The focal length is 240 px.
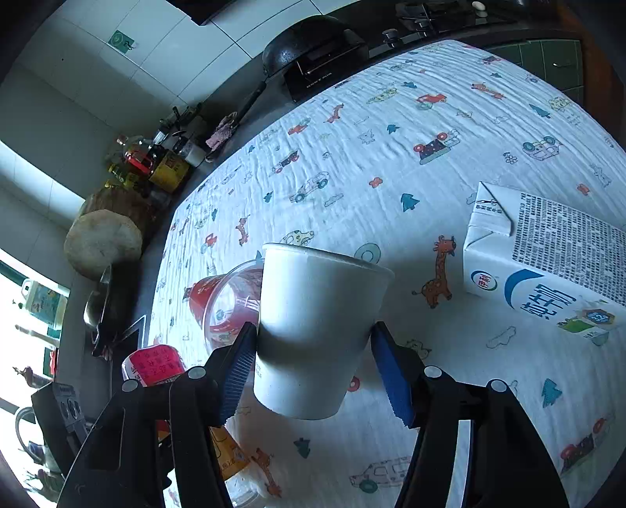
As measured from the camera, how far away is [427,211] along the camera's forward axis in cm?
17.5

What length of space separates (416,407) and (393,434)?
0.094 meters

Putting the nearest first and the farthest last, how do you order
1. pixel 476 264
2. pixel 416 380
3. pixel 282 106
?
pixel 416 380
pixel 476 264
pixel 282 106

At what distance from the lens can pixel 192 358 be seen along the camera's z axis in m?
0.278

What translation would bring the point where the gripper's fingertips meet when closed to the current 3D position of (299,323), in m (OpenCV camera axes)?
(-0.007, -0.012, -0.029)

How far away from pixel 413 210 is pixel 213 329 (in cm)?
17.5

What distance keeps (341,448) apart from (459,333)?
0.116m

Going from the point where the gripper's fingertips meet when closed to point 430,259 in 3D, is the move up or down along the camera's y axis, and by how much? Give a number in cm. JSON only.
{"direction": "up", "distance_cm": 4.1}

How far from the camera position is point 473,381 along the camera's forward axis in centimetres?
11.2

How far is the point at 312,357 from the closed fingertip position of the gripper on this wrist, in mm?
28

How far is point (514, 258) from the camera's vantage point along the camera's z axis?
0.244 ft

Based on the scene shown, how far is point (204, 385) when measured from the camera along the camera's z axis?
6.8cm

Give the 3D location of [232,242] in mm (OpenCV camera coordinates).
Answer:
(-109, -33, 319)

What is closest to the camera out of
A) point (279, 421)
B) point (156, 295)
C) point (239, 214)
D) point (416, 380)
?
point (416, 380)

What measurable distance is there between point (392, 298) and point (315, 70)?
2.124 feet

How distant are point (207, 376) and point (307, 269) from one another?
0.188 ft

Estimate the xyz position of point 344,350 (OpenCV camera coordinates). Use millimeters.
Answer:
(15, 38, 105)

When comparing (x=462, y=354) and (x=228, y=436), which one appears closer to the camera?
(x=462, y=354)

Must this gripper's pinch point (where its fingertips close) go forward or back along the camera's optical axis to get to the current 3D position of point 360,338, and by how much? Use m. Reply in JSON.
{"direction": "back", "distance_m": 0.020}

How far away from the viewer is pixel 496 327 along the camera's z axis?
11.6 cm

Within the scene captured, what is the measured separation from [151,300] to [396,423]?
554 mm

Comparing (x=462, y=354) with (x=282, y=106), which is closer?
(x=462, y=354)

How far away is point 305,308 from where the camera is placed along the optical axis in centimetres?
10.0

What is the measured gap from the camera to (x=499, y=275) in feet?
0.297

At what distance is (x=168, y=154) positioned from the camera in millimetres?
610

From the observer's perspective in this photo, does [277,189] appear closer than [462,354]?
No

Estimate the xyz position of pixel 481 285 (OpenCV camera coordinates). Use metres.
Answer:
(0.095, 0.011, 0.111)
